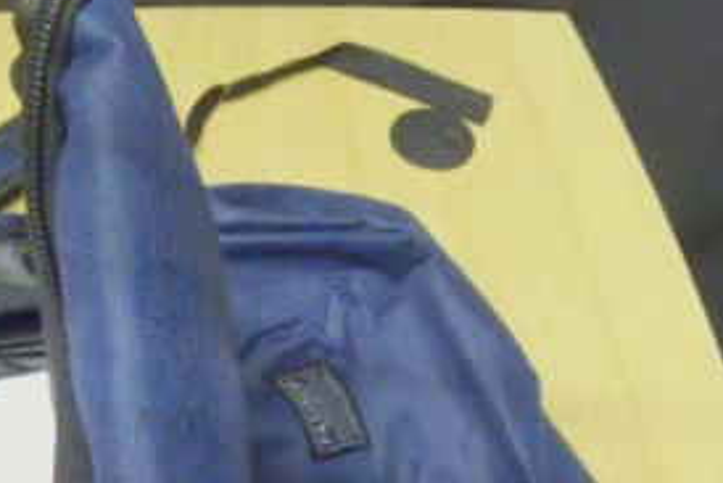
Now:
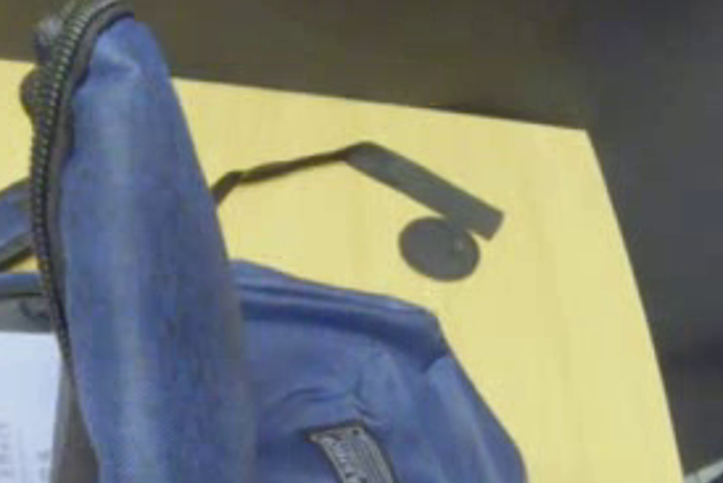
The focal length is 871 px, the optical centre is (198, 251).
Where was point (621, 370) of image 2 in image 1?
[640, 242]
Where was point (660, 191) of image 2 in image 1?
[649, 61]
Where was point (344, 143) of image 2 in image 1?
[323, 47]
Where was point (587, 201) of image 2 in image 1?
[576, 80]
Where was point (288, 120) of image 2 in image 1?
[265, 32]
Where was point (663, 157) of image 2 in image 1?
[646, 27]
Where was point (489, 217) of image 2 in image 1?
[479, 103]
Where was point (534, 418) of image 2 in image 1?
[554, 305]
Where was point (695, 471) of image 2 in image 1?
out of view
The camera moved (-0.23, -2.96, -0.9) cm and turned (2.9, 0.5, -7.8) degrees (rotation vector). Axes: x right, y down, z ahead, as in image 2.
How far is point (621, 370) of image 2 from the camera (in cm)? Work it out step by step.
Match in image 1: (640, 242)
Lens distortion: too large to triangulate
Depth by eye ≈ 49.6 cm
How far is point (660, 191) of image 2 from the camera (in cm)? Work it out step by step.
Match in image 1: (649, 61)
Lens distortion: too large to triangulate
Depth by eye ≈ 62.5 cm
